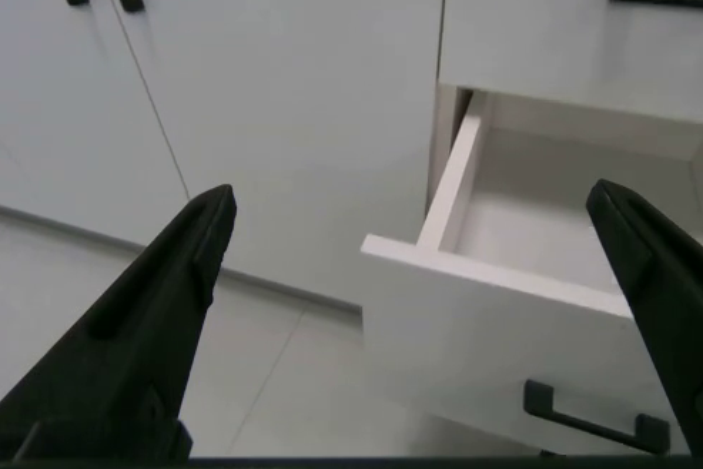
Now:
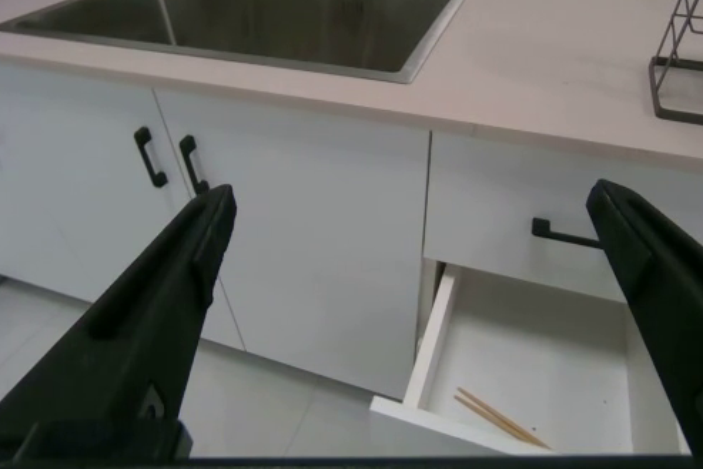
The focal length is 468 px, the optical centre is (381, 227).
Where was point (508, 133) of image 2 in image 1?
out of view
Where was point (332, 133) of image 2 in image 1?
out of view
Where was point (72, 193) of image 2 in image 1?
out of view
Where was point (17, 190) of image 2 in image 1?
out of view
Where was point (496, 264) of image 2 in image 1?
[547, 78]
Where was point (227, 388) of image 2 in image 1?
hidden
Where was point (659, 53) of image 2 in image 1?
out of view
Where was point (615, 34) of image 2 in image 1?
out of view
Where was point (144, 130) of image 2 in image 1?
out of view
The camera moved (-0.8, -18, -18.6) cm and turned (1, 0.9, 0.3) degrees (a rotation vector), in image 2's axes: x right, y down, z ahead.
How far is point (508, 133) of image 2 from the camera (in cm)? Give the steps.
In image 1: out of view, so can't triangulate
Depth ~ 47.7 cm
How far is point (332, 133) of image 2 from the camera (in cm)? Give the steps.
In image 1: out of view, so can't triangulate
Depth ~ 55.9 cm
